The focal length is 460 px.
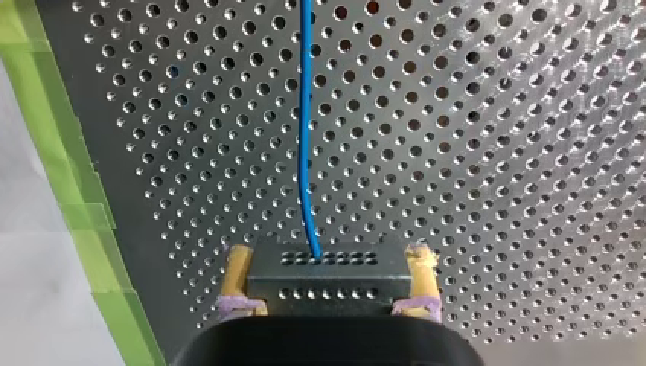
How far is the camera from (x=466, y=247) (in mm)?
368

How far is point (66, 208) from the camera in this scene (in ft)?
1.235

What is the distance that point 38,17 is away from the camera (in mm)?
305

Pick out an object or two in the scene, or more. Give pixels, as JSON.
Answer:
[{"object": "black connector", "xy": [328, 284]}, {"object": "blue cable", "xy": [305, 115]}]

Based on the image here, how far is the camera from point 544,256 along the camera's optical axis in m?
0.366

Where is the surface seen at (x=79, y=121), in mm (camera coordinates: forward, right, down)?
(339, -180, -55)

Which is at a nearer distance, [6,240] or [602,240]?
[602,240]

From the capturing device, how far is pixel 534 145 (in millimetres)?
318

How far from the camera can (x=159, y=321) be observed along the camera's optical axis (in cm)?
43.1

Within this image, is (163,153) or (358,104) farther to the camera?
(163,153)

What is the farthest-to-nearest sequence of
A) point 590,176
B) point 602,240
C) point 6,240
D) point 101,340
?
point 101,340
point 6,240
point 602,240
point 590,176

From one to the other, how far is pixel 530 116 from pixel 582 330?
0.688 ft

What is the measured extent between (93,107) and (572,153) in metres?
0.340

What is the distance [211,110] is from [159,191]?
84 mm

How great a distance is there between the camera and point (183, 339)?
1.444ft

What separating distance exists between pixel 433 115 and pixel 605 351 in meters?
0.275

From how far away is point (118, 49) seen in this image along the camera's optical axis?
1.022ft

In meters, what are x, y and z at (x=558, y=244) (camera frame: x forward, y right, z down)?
(0.358, 0.181, 0.038)
